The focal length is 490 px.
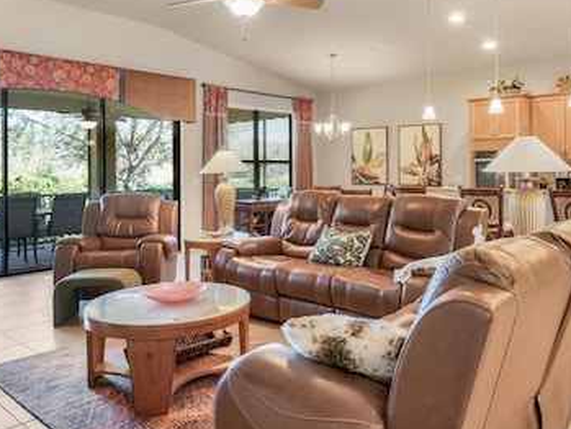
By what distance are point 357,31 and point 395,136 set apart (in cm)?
247

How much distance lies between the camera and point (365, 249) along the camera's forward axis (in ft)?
12.7

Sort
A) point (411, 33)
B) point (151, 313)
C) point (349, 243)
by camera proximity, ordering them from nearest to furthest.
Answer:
point (151, 313), point (349, 243), point (411, 33)

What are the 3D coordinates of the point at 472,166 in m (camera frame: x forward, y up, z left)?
(6.98, 0.71, -2.73)

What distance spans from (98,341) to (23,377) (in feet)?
1.78

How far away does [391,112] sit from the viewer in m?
8.28

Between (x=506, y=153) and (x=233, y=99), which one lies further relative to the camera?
(x=233, y=99)

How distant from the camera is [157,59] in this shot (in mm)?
6699

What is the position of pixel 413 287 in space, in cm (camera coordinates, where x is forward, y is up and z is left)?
(320, -46, -83)

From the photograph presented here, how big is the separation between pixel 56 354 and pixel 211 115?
15.2 feet

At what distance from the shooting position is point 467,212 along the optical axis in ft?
11.9

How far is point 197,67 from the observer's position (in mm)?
7188

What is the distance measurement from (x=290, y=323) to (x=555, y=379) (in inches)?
46.2

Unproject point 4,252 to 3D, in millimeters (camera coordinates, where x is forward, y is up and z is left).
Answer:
(5978, -415, 3225)

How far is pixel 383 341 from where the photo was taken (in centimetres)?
148

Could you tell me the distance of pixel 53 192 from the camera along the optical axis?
6388 millimetres

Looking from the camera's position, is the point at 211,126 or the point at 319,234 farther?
the point at 211,126

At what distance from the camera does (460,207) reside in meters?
3.66

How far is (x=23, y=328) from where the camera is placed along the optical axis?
4072 millimetres

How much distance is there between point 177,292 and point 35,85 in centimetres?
390

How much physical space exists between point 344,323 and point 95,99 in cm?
579

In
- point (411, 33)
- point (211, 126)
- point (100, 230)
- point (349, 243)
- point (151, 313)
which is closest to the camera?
point (151, 313)
